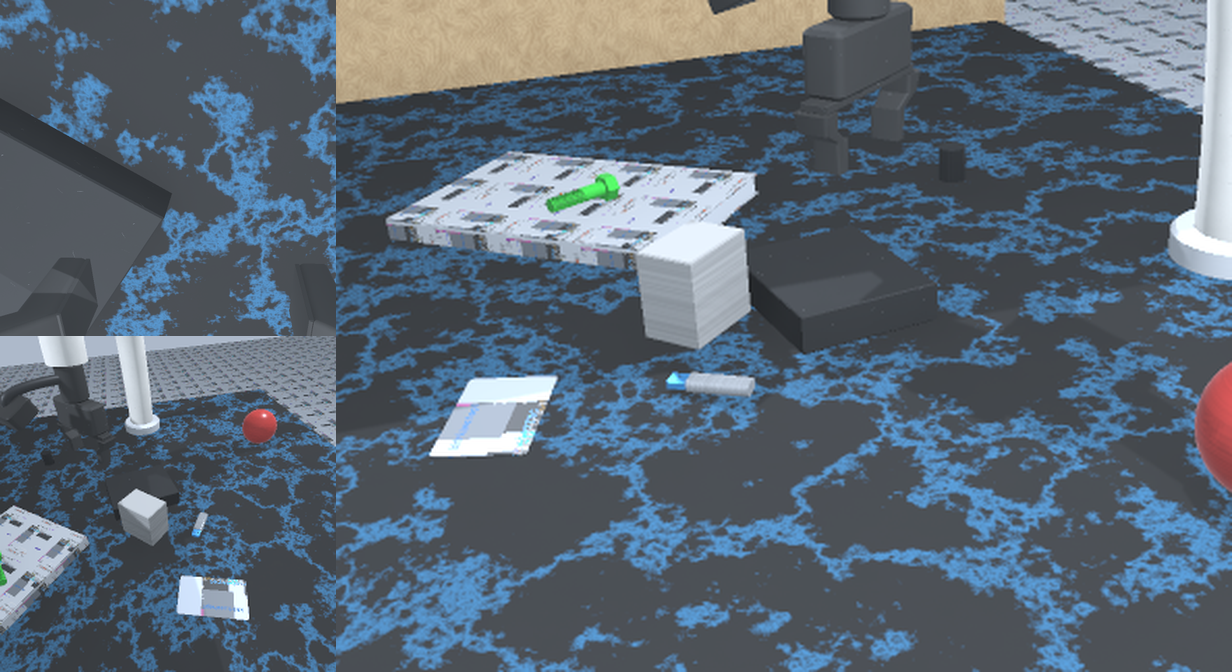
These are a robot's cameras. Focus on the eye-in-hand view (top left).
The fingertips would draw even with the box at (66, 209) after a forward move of 47 millimeters.
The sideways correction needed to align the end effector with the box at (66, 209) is 63 millimeters left.
